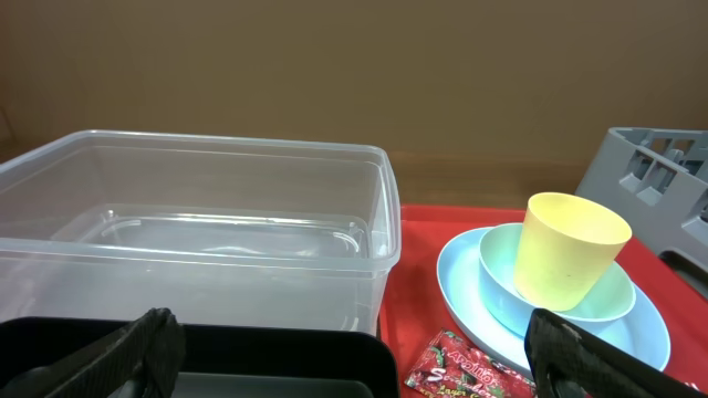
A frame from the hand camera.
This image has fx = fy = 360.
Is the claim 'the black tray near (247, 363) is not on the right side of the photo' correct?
yes
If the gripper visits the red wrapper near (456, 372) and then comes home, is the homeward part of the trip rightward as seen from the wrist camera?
no
